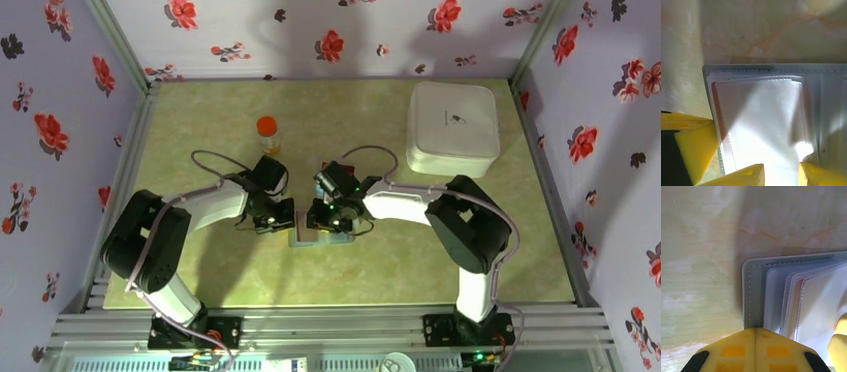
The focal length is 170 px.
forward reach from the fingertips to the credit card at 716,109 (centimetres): 2.6
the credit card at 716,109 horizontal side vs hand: left
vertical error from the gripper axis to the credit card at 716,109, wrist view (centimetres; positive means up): 2.5
